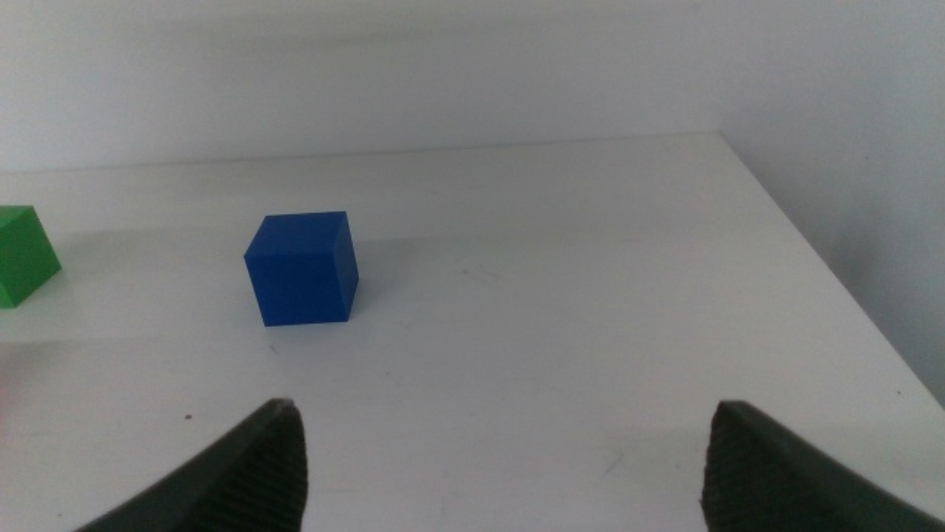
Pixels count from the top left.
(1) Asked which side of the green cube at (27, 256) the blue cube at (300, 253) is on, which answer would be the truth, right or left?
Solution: right
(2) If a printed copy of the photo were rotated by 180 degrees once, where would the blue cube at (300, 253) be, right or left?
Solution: right
